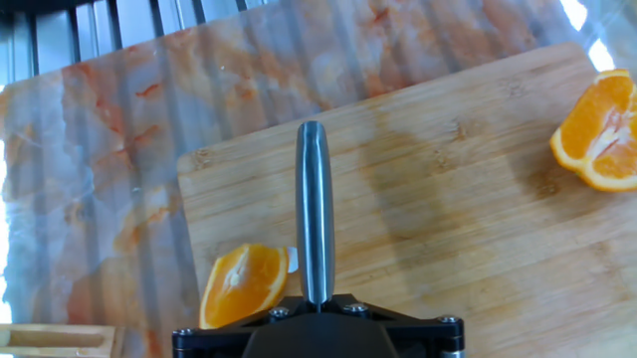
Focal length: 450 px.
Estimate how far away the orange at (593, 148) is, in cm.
30.4
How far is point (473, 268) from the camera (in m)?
0.312
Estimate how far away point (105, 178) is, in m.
0.375
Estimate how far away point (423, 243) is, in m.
0.321
